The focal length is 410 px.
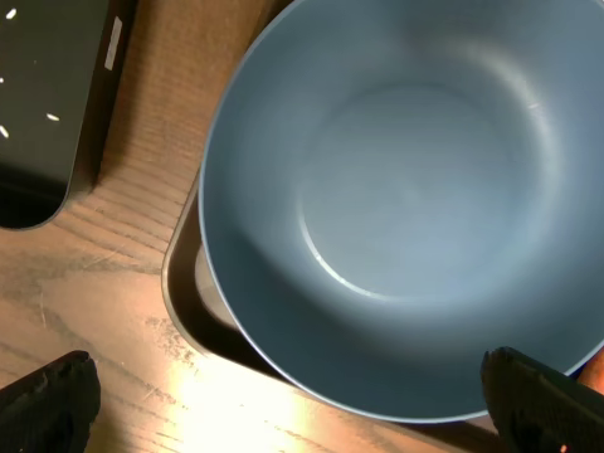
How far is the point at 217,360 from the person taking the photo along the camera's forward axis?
217mm

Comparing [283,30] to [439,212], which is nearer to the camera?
[283,30]

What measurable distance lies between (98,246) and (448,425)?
0.224m

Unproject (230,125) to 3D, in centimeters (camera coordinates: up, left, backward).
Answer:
(4.2, 3.0, -17.0)

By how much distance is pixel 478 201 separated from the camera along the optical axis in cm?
21.9

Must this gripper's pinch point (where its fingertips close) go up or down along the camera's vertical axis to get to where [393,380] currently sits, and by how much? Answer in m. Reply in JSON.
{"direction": "down", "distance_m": 0.041}

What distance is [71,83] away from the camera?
0.202 meters

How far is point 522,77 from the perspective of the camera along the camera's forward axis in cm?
19.6

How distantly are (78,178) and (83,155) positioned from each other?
1.1 centimetres

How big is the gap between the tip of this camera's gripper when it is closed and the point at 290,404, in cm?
16.3

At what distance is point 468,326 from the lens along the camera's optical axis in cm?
21.9

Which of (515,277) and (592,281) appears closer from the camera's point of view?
(592,281)

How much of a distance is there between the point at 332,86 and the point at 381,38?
3.1cm

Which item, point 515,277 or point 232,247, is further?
point 515,277

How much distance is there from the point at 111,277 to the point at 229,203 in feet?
0.297

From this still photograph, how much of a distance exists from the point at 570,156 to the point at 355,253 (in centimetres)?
11.4

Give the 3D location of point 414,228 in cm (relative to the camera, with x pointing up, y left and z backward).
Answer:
(-0.1, -6.0, -22.0)

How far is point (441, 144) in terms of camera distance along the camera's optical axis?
0.213 meters

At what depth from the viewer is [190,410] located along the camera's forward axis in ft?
0.783

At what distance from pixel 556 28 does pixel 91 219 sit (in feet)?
0.783

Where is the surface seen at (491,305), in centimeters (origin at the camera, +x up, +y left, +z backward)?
(-4.2, -10.0, -21.9)

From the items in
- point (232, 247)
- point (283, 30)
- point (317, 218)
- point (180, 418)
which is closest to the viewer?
point (283, 30)

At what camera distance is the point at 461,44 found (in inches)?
7.65

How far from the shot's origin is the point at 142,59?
8.00 inches

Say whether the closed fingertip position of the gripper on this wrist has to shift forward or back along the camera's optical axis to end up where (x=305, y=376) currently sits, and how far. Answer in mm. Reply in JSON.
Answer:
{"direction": "forward", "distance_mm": 89}

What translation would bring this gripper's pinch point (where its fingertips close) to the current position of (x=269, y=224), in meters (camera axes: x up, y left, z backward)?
(0.035, 0.012, -0.112)

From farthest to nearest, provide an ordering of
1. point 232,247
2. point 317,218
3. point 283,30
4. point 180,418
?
point 180,418, point 317,218, point 232,247, point 283,30
